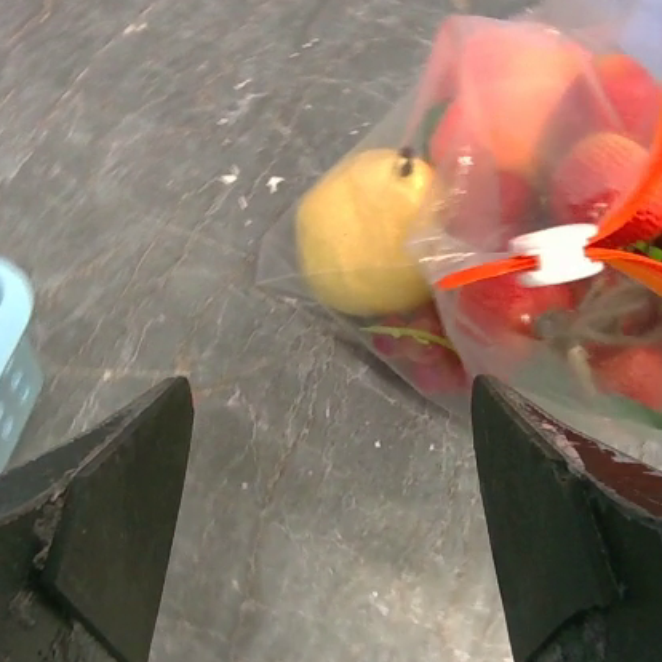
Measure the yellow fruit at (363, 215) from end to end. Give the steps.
True span: about 7.0 cm
Edge pixels: (362, 315), (364, 152)
Span in the image = sqrt((364 - 362)^2 + (315 - 152)^2) = 163 px
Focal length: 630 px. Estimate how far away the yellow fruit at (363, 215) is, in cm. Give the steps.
Distance = focal length * true span / span in the image = 630 * 7.0 / 163 = 27.1 cm
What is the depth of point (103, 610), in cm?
9.1
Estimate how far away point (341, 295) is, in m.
0.269
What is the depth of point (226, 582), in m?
0.248
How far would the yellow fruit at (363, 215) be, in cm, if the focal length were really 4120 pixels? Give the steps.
Distance = focal length * true span / span in the image = 4120 * 7.0 / 163 = 176.9 cm
